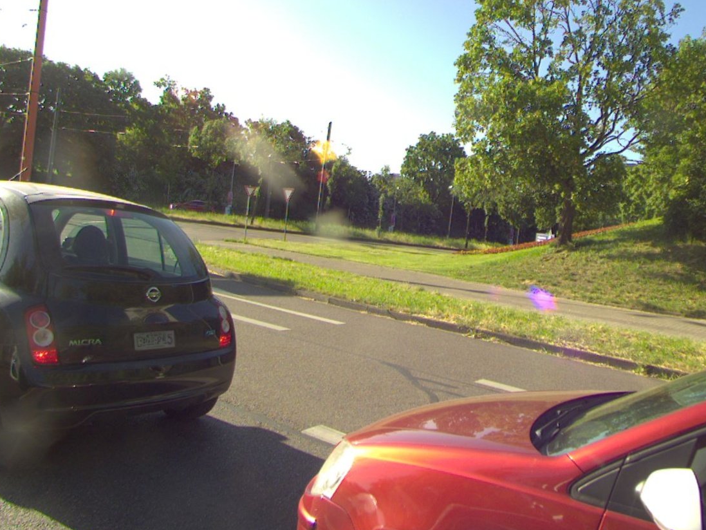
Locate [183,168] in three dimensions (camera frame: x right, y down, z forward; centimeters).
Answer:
(-1968, -1093, 7591)

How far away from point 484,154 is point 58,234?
17.9m

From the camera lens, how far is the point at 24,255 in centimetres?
370

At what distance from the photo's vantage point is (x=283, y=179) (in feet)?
246

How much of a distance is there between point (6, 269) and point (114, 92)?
75.6 m

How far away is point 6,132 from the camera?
212ft

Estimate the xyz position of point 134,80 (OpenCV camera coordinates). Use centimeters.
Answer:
(-2511, -2060, 7522)

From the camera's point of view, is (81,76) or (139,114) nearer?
(81,76)

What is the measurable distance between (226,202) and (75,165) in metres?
16.4

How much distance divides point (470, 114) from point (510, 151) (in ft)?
6.23

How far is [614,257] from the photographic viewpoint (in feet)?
68.4

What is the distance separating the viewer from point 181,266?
442 cm

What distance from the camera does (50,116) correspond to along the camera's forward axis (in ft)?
210

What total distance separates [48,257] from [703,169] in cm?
2281

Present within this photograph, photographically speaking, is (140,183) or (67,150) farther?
(140,183)

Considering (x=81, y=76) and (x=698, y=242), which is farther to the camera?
(x=81, y=76)

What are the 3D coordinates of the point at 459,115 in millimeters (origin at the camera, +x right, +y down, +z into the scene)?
(3772, -5088, 22026)

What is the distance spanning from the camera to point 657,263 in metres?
19.3

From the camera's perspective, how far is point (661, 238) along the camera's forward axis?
851 inches

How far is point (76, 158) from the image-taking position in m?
67.3

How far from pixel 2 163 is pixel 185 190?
1817 cm

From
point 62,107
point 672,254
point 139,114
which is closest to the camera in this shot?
point 672,254

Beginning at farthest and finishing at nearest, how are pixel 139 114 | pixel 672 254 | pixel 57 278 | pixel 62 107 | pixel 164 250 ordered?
pixel 139 114, pixel 62 107, pixel 672 254, pixel 164 250, pixel 57 278
